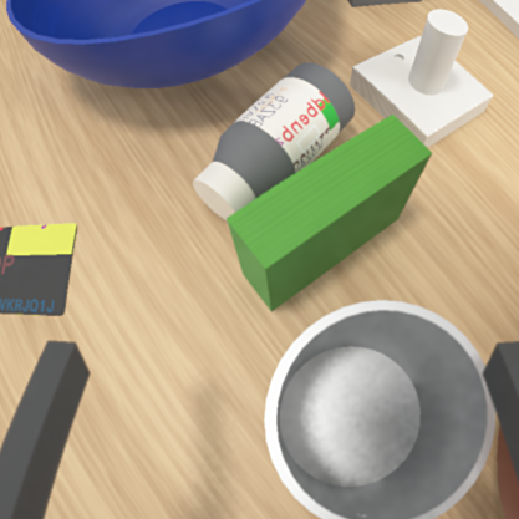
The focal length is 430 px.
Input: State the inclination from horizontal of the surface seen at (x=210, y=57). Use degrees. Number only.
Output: 70
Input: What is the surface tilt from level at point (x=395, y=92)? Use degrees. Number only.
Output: 1
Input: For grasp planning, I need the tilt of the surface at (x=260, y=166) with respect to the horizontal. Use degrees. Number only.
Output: 44
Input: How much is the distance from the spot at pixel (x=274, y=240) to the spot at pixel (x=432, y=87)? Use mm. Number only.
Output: 152
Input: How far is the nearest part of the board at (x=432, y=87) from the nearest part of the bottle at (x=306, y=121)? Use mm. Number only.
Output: 27
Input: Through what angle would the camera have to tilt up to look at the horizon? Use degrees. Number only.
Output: 69
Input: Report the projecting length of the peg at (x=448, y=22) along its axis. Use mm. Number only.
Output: 49
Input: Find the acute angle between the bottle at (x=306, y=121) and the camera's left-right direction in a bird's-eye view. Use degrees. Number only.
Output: 51
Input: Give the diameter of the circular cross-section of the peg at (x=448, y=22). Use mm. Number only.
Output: 22
